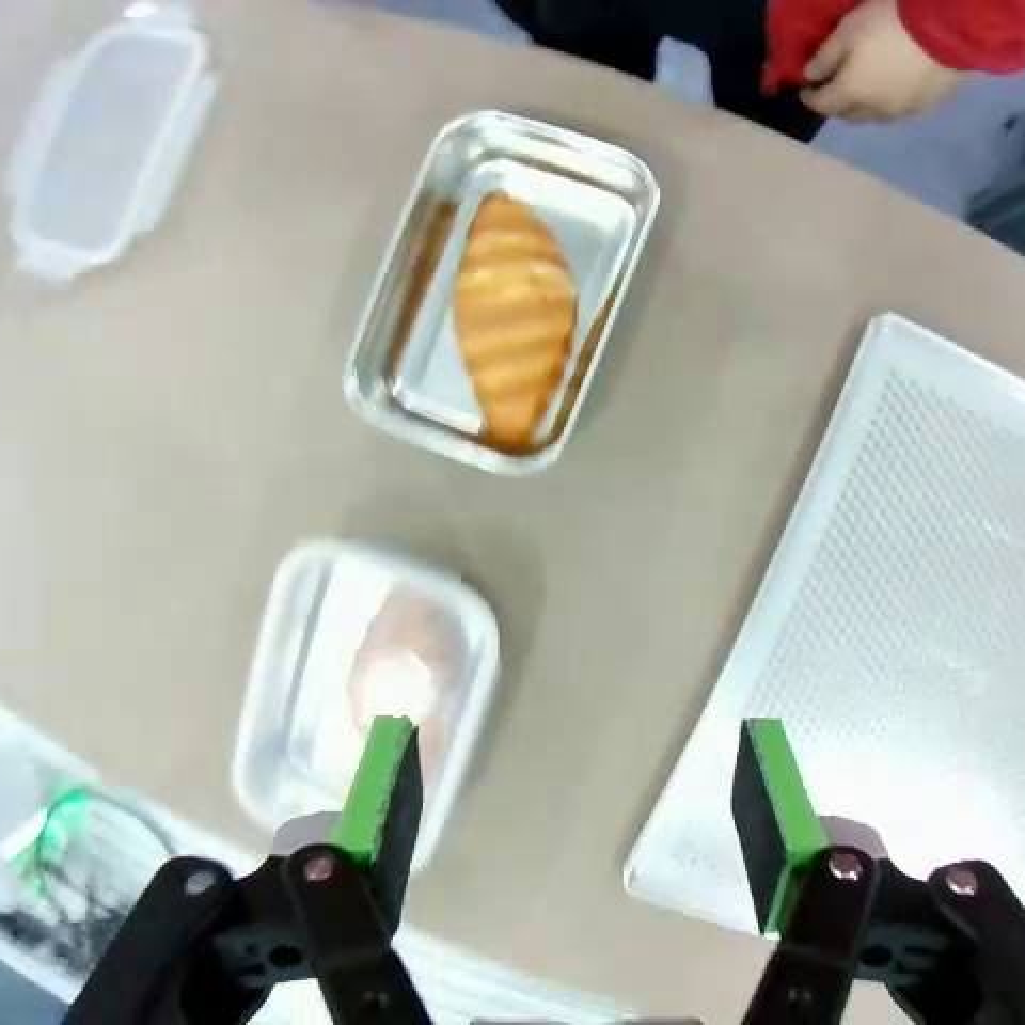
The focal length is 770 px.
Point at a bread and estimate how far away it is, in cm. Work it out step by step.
Pixel: (511, 287)
Edges: (455, 320), (575, 320)
Size in the image = 575 - 455 = 120 px
Actual size: about 6.5 cm
Depth = focal length * actual size / size in the image = 770 * 6.5 / 120 = 41.7 cm
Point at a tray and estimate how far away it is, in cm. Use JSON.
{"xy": [972, 596], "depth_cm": 45.1}
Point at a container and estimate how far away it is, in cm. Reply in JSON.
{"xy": [592, 191], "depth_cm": 42.5}
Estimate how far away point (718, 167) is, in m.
0.428
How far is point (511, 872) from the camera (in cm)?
48.9
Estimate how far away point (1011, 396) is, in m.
0.435
